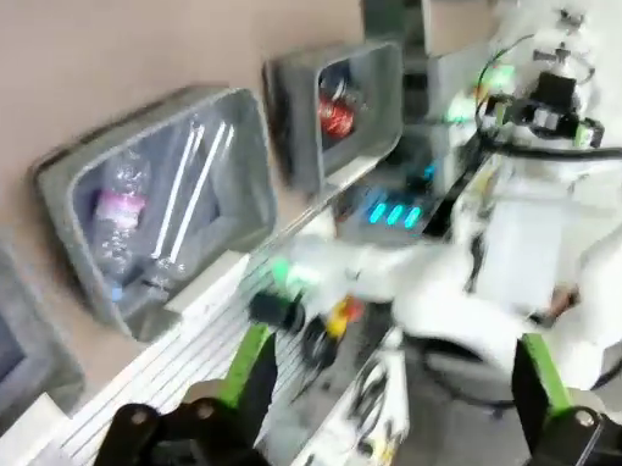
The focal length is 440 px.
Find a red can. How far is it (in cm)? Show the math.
Position in the image: (337, 117)
Edge pixels: (329, 134), (339, 103)
Span in pixels = sqrt((339 - 329)^2 + (134 - 103)^2) = 33 px
Real span: about 6.3 cm
Depth = focal length * real span / span in pixels = 440 * 6.3 / 33 = 84.0 cm
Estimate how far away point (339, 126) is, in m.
0.802
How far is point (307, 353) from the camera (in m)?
1.128
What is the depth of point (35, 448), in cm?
31.8
